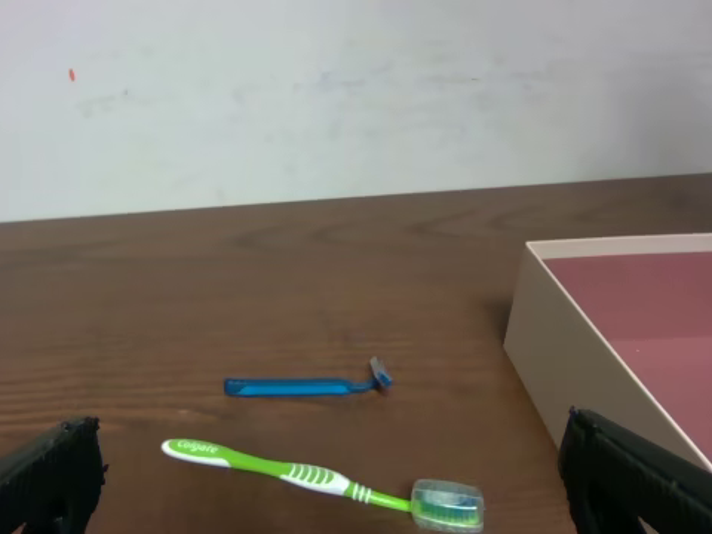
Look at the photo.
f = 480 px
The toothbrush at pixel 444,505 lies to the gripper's right.
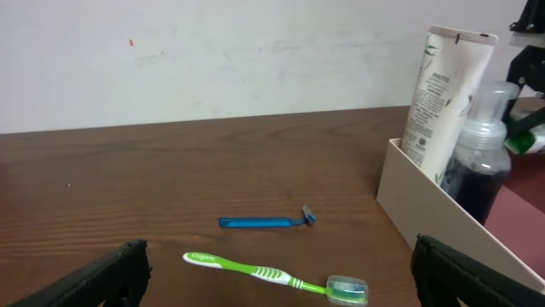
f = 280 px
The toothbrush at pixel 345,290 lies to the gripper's right.
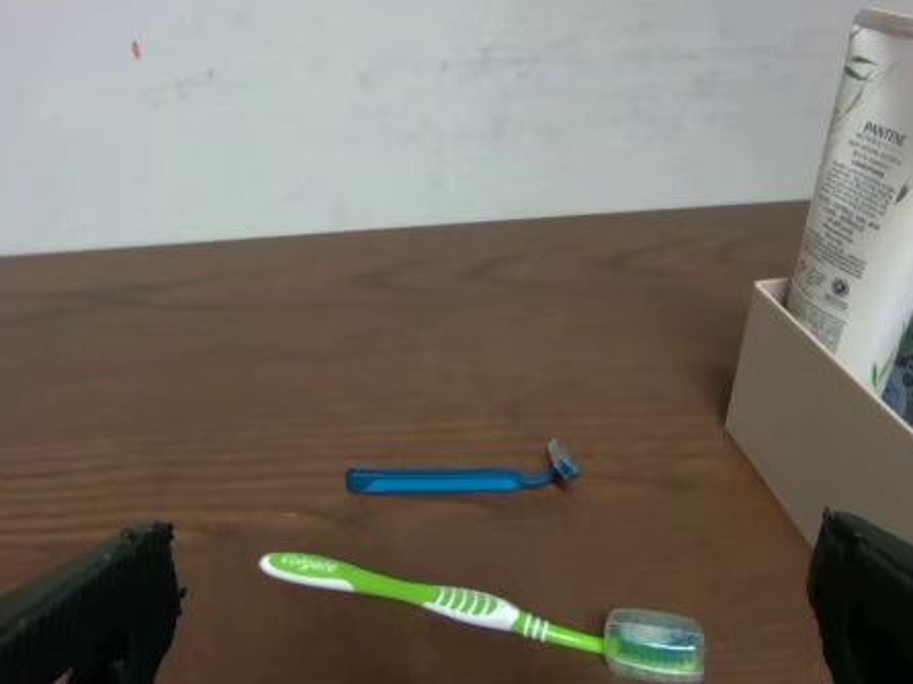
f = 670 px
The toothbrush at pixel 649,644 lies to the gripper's right.
